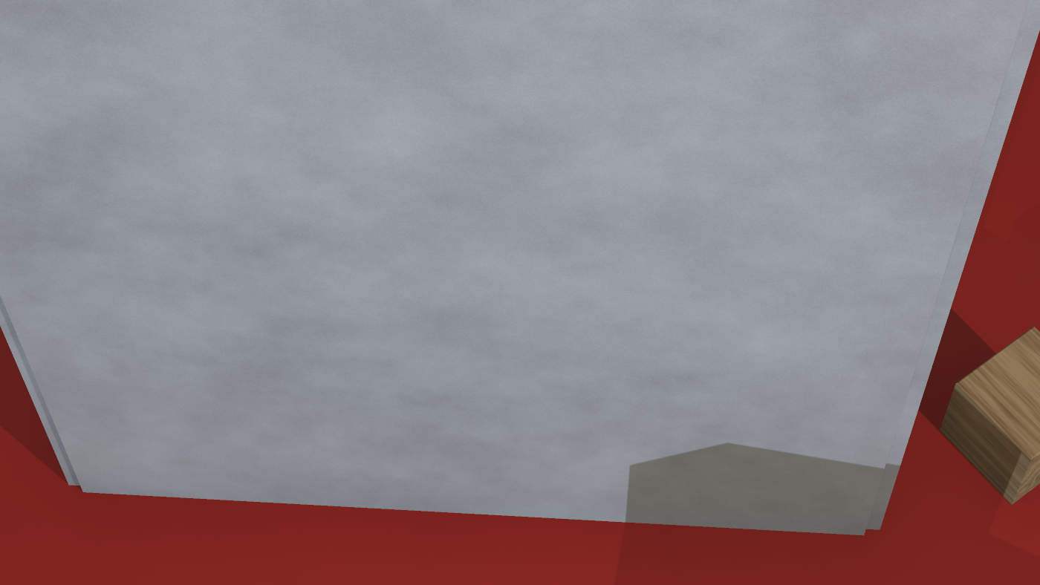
the spot at pixel <676, 285> depth	35.3 inches
range to the spot at pixel <47, 506>	43.5 inches
the block at pixel <1001, 417> depth from viewpoint	42.0 inches
the spot at pixel <827, 282>/the spot at pixel <0, 344> closer to camera	the spot at pixel <827, 282>
Euclidean distance the spot at pixel <111, 478> to the block at pixel <1001, 417>	17.1 inches
